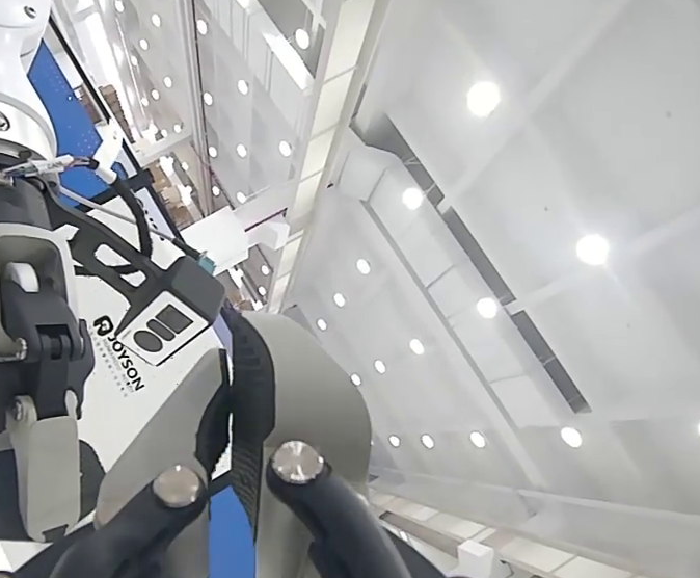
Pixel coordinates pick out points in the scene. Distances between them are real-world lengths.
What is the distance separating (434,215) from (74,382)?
3.92 meters

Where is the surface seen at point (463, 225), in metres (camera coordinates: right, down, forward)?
(0.801, -0.468, 3.873)

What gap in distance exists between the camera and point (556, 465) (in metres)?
4.12

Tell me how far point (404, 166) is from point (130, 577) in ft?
13.51

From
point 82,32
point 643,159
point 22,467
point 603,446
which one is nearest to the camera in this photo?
point 22,467

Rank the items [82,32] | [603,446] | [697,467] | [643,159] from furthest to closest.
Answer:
[82,32] → [603,446] → [697,467] → [643,159]

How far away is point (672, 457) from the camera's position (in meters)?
3.27

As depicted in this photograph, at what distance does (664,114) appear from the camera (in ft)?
8.58

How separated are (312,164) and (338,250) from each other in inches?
42.81

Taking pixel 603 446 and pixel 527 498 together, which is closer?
pixel 603 446

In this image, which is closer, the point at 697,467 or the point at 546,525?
the point at 697,467

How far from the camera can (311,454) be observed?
84 millimetres

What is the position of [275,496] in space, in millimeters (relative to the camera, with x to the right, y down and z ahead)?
(-12, 33, 79)

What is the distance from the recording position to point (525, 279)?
3.61 metres

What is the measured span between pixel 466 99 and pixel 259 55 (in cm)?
167.8

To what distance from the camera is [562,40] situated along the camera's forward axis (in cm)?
280.9

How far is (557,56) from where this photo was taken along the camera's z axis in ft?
9.41

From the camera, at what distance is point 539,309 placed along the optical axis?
3.60m

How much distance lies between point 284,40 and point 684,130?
8.740ft

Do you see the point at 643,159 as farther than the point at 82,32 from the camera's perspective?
No

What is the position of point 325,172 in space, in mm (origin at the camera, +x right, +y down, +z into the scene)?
(-220, -1043, 4547)

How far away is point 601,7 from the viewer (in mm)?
2599

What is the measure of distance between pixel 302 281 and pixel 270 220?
3.939ft
